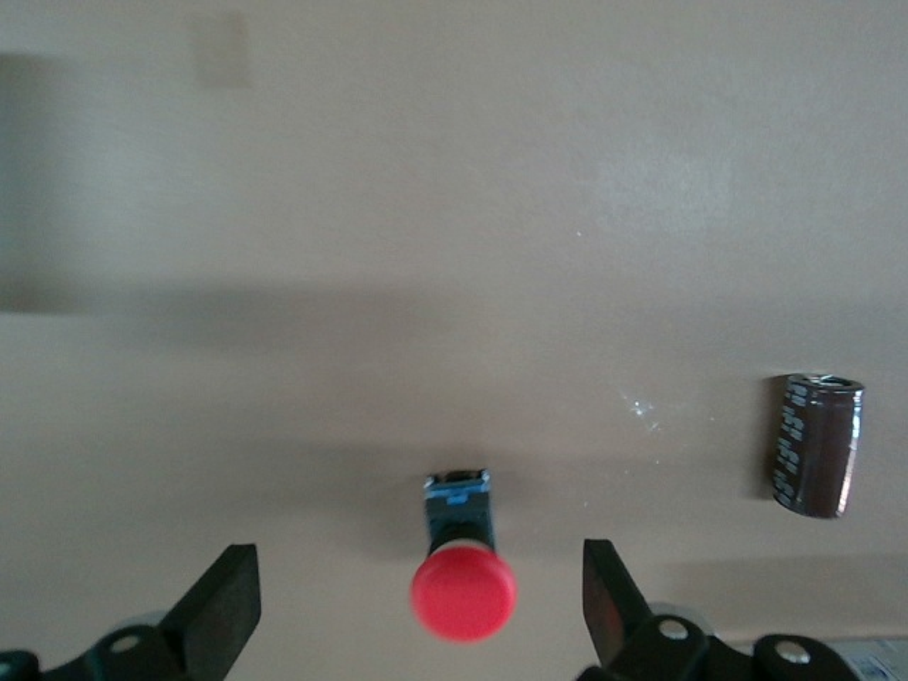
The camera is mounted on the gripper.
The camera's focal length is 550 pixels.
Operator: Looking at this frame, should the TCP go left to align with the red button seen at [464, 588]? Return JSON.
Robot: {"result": false}
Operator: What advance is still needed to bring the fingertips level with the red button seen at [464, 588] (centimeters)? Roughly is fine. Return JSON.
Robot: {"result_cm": 3}
